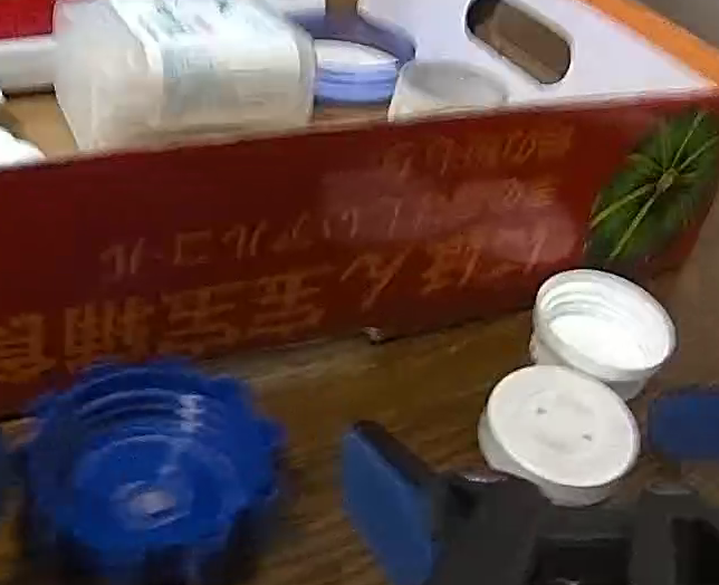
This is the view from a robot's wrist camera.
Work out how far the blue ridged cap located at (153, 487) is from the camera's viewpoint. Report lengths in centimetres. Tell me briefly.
I'd estimate 15.3 centimeters.
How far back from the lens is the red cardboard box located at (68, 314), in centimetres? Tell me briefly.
It's about 16.4 centimeters away.
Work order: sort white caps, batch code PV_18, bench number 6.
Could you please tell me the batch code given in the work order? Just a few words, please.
Batch code PV_18
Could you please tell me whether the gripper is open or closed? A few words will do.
It is open.
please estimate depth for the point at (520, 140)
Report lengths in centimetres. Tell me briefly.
I'd say 19.4 centimeters.
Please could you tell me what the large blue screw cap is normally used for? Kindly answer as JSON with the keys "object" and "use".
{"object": "blue screw cap", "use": "closing a container"}
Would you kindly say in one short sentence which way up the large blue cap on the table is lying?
The large blue cap is lying with its hollow, threaded side facing up.
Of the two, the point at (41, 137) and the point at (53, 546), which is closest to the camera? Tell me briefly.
the point at (53, 546)
